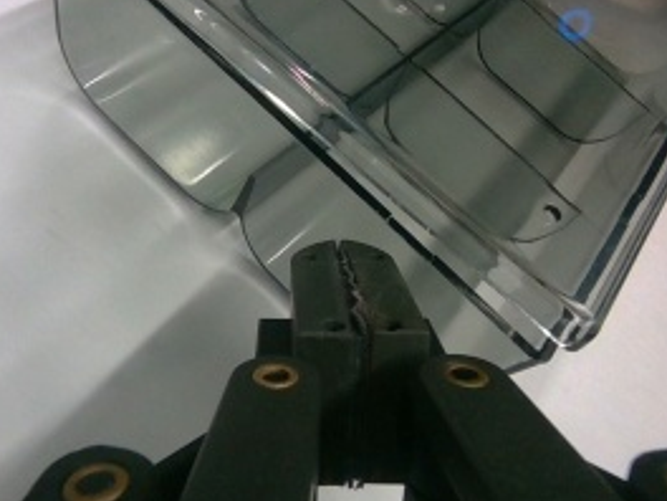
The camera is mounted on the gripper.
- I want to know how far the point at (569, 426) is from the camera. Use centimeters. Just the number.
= 14.3
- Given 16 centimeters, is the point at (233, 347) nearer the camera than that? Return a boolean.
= True
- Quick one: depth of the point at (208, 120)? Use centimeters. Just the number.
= 14.3
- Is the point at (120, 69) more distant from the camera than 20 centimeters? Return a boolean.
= False
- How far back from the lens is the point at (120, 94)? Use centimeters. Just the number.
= 13.6
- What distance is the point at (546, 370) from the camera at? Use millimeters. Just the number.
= 149
